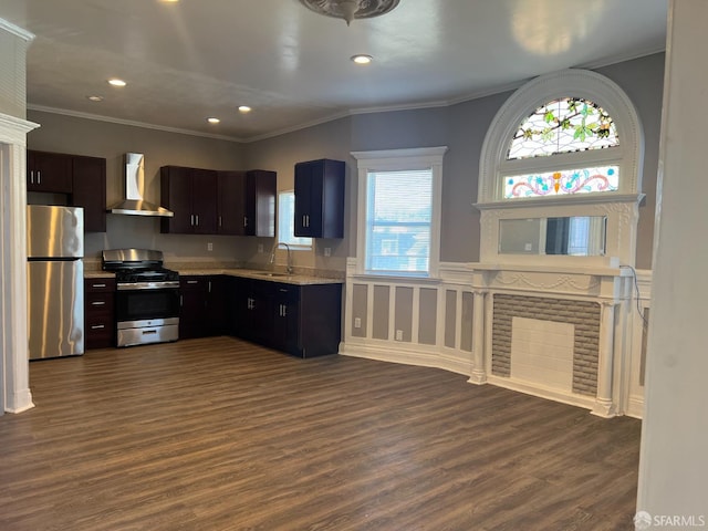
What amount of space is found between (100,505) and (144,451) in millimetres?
635

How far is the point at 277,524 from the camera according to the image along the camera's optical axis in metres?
2.34

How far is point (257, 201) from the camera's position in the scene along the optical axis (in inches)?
272

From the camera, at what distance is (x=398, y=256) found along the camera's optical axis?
5676 millimetres

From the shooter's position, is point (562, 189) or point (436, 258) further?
point (436, 258)

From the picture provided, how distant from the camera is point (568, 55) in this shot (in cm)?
401

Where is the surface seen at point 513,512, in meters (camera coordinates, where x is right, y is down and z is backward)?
(0.79, 1.22, -2.50)

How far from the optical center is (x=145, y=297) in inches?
241

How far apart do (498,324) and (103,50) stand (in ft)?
13.6

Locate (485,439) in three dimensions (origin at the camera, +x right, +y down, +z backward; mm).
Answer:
(887, 1179, -3416)

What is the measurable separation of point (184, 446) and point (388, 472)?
1316 millimetres

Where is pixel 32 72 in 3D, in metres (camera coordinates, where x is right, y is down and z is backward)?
(-2.95, -1.77, -4.63)

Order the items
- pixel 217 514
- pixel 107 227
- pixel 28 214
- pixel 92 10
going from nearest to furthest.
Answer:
pixel 217 514 → pixel 92 10 → pixel 28 214 → pixel 107 227

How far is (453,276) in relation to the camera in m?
5.25

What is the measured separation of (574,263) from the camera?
4273mm

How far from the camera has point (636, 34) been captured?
3.55 meters

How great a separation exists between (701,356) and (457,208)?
15.9 feet

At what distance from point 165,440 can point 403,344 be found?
293 cm

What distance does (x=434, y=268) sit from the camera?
5.41 meters

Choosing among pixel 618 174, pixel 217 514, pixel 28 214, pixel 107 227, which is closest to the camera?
pixel 217 514

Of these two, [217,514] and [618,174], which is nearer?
[217,514]

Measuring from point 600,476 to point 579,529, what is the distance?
2.15ft

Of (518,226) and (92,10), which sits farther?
(518,226)
